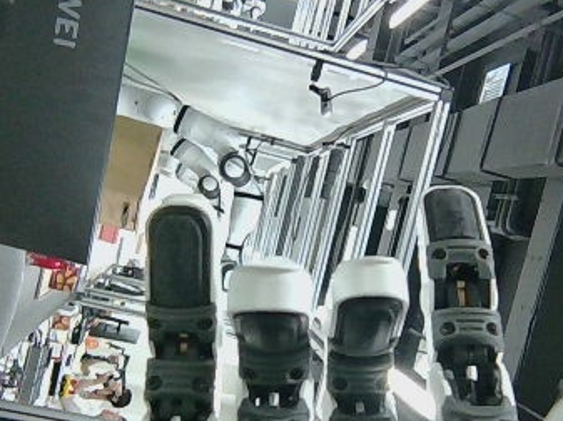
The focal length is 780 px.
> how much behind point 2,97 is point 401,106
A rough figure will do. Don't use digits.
one thousand eight hundred thirty-five millimetres
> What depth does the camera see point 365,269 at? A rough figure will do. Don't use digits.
two hundred two millimetres
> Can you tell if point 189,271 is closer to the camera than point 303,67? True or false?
true
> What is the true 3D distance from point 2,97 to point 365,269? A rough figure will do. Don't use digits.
five hundred eighty-six millimetres
